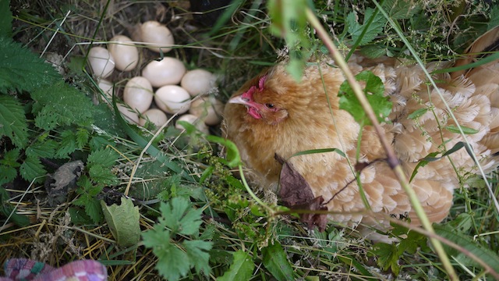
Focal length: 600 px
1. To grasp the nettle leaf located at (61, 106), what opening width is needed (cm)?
Around 4.7 cm.
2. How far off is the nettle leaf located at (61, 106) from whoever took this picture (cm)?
Around 64.3 cm.
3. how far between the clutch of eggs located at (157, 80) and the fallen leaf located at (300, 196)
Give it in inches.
Around 10.9 in.
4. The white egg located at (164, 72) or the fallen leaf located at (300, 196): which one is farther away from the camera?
The white egg.
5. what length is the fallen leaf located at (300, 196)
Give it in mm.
Around 95 mm.
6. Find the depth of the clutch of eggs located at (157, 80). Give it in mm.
Around 793 mm.
